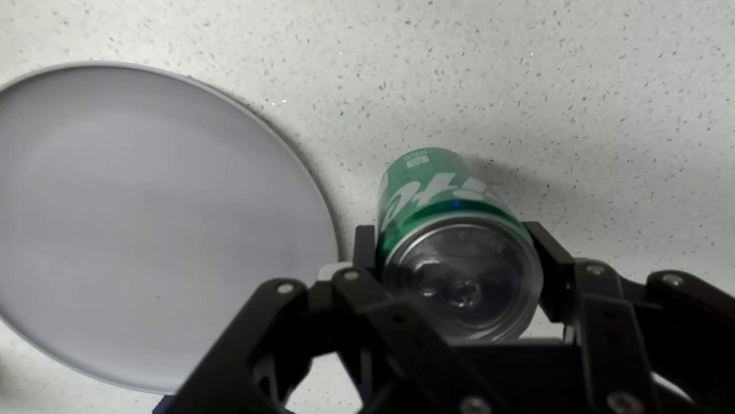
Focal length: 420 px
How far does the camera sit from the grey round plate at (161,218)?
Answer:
about 11.6 inches
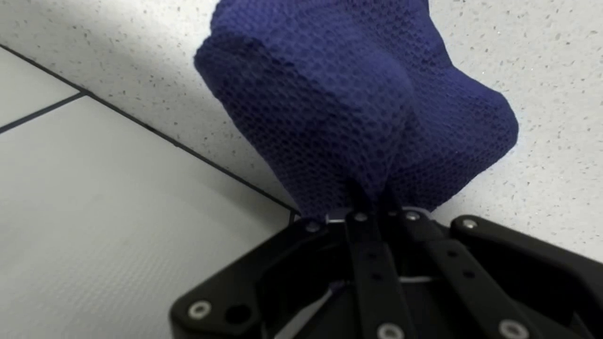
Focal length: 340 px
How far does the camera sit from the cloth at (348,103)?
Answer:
about 5.3 inches
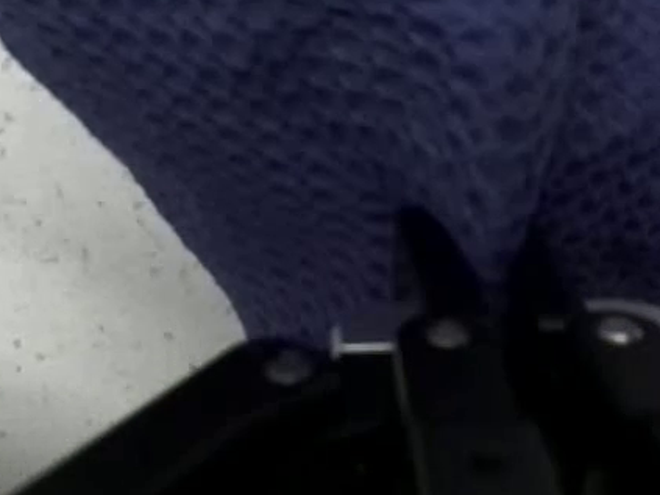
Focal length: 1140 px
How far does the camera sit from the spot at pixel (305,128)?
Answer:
about 6.0 inches
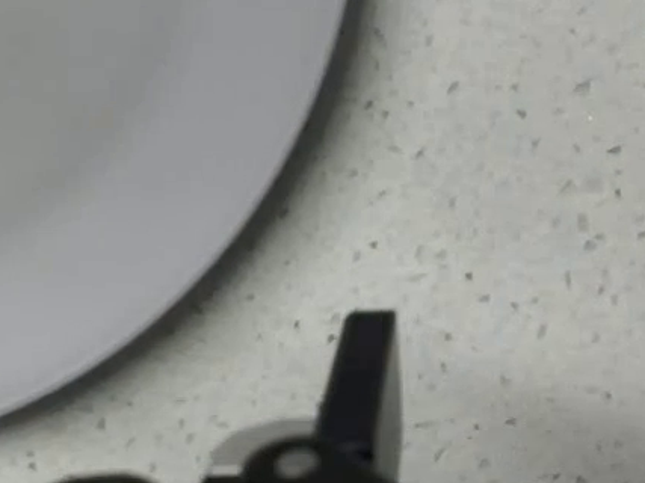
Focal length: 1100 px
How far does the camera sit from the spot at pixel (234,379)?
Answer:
about 10.4 inches
